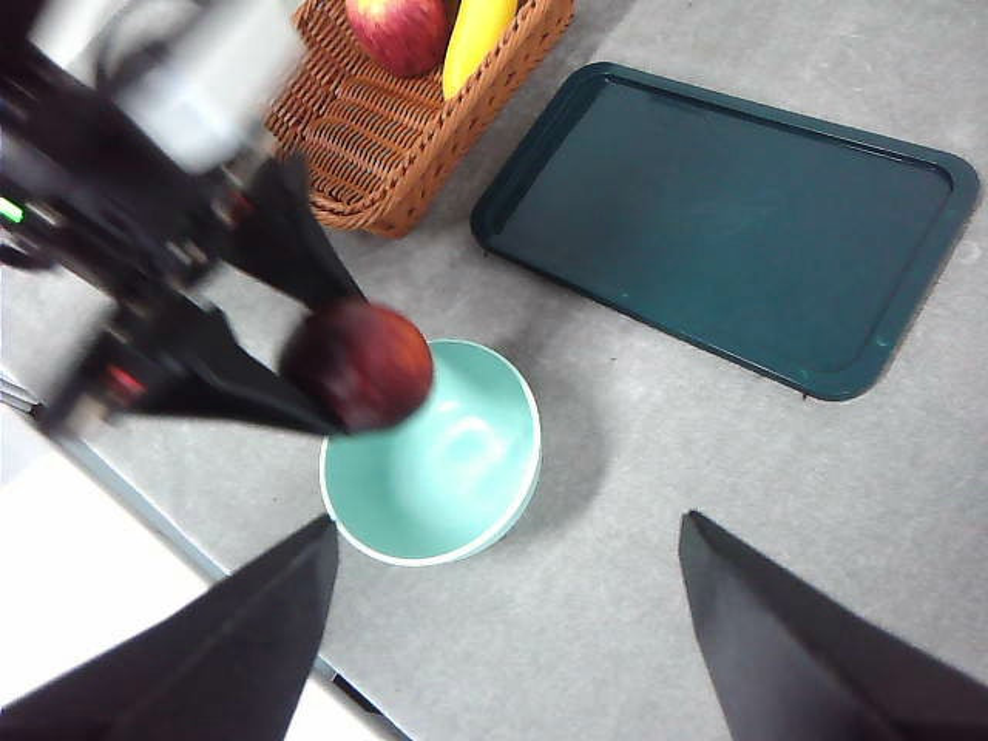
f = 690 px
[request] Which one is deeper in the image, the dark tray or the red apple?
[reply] The red apple
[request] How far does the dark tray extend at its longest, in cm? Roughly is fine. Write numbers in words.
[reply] Twenty-seven centimetres
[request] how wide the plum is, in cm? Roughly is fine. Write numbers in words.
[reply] Five centimetres
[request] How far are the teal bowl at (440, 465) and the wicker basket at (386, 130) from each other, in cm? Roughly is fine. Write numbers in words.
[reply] Twenty-seven centimetres
